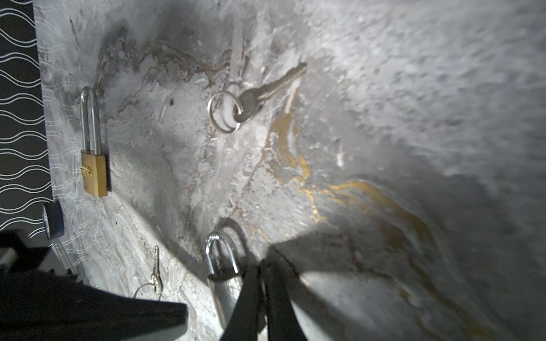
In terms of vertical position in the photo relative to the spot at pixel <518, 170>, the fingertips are further down.
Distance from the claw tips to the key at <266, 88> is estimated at 0.084 m.
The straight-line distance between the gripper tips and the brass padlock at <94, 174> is 0.226 m.
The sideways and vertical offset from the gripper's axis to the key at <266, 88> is 0.003 m to the right and 0.077 m up.
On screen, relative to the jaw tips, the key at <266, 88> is higher.
